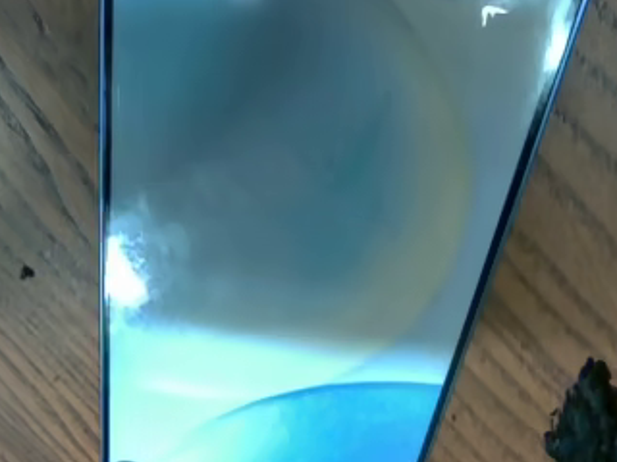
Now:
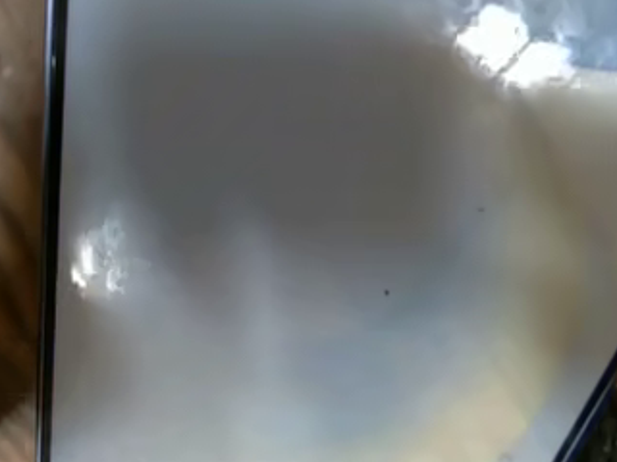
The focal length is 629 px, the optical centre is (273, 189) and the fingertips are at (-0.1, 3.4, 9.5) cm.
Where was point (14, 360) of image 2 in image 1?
[60, 238]
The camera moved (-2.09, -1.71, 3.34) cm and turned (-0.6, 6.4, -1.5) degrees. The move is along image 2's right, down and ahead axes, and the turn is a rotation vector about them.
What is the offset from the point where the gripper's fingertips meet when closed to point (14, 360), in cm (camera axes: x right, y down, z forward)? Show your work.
Match in image 1: (60, 238)
Lens distortion: small
With the camera's turn undone = (60, 238) rotated by (0.6, -6.4, 1.5) degrees = (-23, 227)
Shift in y = 227 - 360 = -133 px
Pixels from centre = 227 - 189 = 38 px
Depth = (focal length * move down - pixels from centre * move ahead) / shift = (629 * (-1.71) - 38 * 3.34) / (-133) = (-1075.59 - 126.92) / (-133) = -1202.51 / (-133) = 9.0 cm
Right of the camera = (x - centre x) * depth / focal length = (14 - 273) * 9.0 / 629 = -3.7 cm
Down from the camera = (y - centre y) * depth / focal length = (360 - 189) * 9.0 / 629 = 2.4 cm
From the fingertips = (right, down, depth) - fingertips = (-3.7, 2.4, 9.0) - (-0.1, 3.4, 9.5) = (-3.6, -1.0, -0.5) cm
Would the fingertips close on that exact spot? maybe
